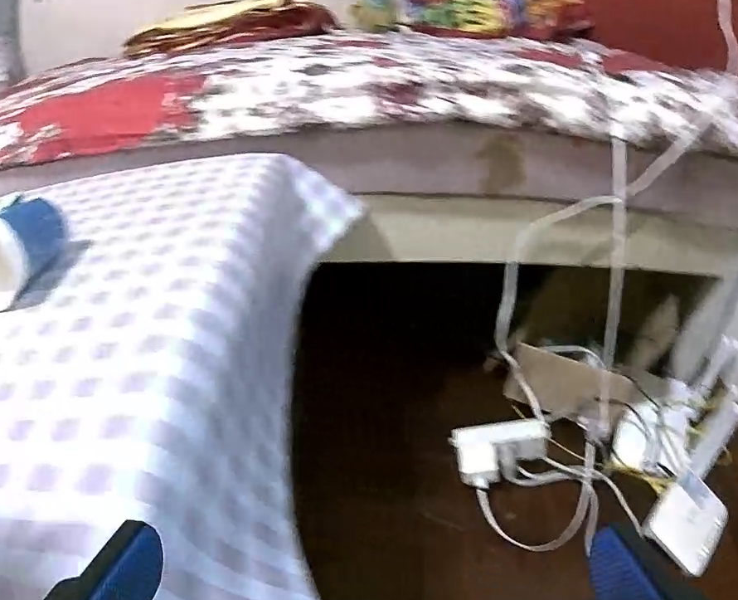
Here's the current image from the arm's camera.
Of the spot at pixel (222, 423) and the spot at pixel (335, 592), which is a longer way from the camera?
The spot at pixel (335, 592).
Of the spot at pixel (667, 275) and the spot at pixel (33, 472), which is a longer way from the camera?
The spot at pixel (667, 275).
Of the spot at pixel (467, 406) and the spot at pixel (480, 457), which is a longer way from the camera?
The spot at pixel (467, 406).
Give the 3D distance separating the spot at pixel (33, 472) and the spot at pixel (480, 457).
59.4 centimeters.
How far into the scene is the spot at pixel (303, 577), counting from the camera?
24.5 centimeters.
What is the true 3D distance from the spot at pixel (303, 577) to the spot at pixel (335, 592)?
36.3 centimeters.
